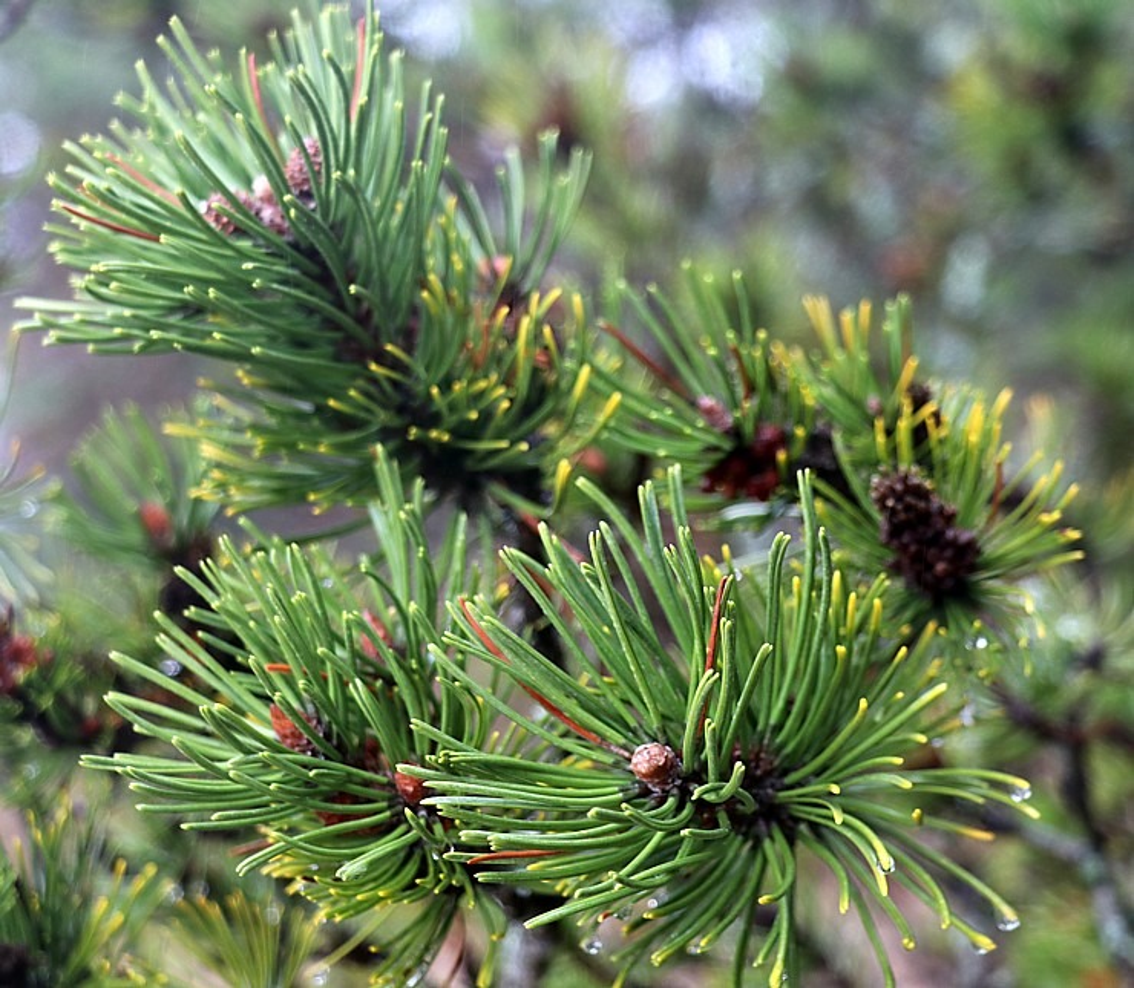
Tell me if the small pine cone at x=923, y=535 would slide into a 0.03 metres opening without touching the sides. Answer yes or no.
Yes.
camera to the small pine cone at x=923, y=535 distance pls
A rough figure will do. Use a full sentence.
The depth of the small pine cone at x=923, y=535 is 0.32 metres.
